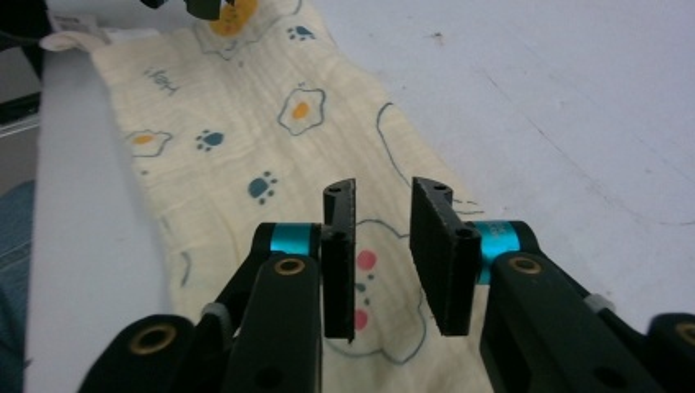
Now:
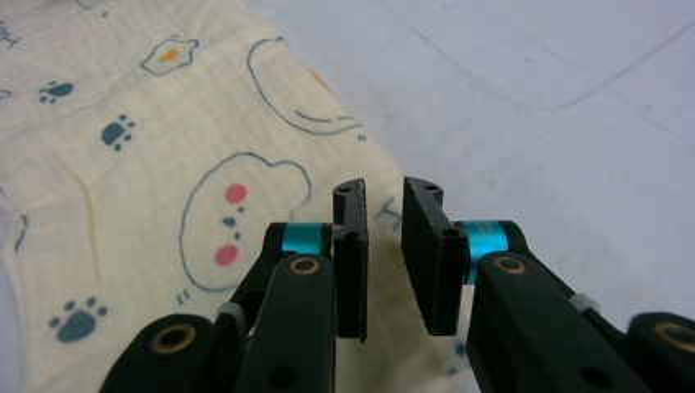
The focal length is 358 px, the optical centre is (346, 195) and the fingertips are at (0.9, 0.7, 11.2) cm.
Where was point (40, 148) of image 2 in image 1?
[200, 194]
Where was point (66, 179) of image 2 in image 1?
[220, 225]
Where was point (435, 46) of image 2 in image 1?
[553, 143]
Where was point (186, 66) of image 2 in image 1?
[318, 126]
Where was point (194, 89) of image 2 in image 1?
[326, 149]
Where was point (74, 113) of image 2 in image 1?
[227, 165]
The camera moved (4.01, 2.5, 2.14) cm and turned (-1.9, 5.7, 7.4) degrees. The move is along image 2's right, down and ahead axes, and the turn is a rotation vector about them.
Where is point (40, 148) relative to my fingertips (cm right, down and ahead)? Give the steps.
In image 1: (200, 194)
Lens distortion: small
Corrected for the turn = (200, 194) rotated by (1.9, -5.7, -7.4) degrees = (157, 204)
Parallax in x = 157 − 40 = 117 px
Pixels from centre = 157 − 346 = -189 px
Depth = (focal length × move right − pixels from centre × move ahead) / parallax = (358 × 4.01 − (-189) × 2.14) / 117 = (1435.58 − (-404.46)) / 117 = 1840.04 / 117 = 15.7 cm
Right of the camera ≈ -13.6 cm
Down from the camera ≈ -2.1 cm
Offset = (right, down, depth) − fingertips = (-13.6, -2.1, 15.7) − (0.9, 0.7, 11.2) = (-14.5, -2.8, 4.5) cm
Between the fingers? no
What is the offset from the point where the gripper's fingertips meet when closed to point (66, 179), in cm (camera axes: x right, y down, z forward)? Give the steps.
In image 1: (220, 225)
Lens distortion: small
Corrected for the turn = (220, 225) rotated by (1.9, -5.7, -7.4) degrees = (183, 233)
Parallax in x = 183 − 66 = 117 px
Pixels from centre = 183 − 346 = -163 px
Depth = (focal length × move right − pixels from centre × move ahead) / parallax = (358 × 4.01 − (-163) × 2.14) / 117 = (1435.58 − (-348.82)) / 117 = 1784.4 / 117 = 15.3 cm
Right of the camera = (x − centre x) × depth / focal length = (66 − 346) × 15.3 / 358 = -12.0 cm
Down from the camera = (y − centre y) × depth / focal length = (179 − 195) × 15.3 / 358 = -0.7 cm
Offset = (right, down, depth) − fingertips = (-12.0, -0.7, 15.3) − (0.9, 0.7, 11.2) = (-12.9, -1.4, 4.1) cm
Between the fingers? no
